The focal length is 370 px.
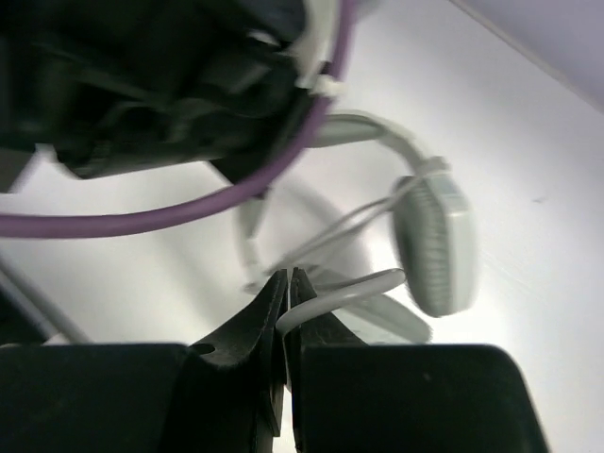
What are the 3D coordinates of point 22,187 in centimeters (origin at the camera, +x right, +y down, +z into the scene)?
(-34.0, -5.1, 44.5)

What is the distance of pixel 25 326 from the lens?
40.6cm

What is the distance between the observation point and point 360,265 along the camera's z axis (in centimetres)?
45.7

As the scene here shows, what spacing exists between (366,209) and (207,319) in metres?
0.23

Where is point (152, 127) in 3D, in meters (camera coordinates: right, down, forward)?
(-0.062, -0.041, 0.152)

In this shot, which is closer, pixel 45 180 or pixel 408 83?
pixel 45 180

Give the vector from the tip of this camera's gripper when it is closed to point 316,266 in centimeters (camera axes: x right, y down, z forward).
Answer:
(2.0, 2.6, 30.0)

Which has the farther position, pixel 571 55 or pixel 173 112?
pixel 571 55

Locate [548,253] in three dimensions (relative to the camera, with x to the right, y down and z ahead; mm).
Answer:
(321, 32, 484)

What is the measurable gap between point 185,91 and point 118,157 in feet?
0.14

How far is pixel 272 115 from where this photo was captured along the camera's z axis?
21.4cm

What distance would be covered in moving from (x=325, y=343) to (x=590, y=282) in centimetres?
54.5

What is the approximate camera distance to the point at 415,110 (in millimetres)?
522

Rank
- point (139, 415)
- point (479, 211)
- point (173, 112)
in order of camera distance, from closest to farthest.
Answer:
point (139, 415) → point (173, 112) → point (479, 211)

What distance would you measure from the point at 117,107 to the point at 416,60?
518 mm

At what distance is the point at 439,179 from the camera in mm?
285

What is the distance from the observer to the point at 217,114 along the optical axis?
0.18m

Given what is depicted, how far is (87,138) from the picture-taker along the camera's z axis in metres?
0.14

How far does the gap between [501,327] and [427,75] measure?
0.36 m

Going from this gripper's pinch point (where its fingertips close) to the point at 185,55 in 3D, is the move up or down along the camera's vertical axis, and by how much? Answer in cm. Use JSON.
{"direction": "up", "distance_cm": 7.6}

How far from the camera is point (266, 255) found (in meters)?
0.45

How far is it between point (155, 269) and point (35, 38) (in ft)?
1.18

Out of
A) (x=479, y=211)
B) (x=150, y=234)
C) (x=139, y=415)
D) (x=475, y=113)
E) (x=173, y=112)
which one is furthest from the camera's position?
(x=475, y=113)

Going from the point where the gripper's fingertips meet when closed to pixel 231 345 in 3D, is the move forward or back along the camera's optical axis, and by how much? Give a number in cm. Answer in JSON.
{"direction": "back", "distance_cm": 7.3}

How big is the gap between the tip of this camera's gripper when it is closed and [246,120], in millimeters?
96

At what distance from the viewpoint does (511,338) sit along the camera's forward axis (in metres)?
0.45

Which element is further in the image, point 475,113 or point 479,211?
point 475,113
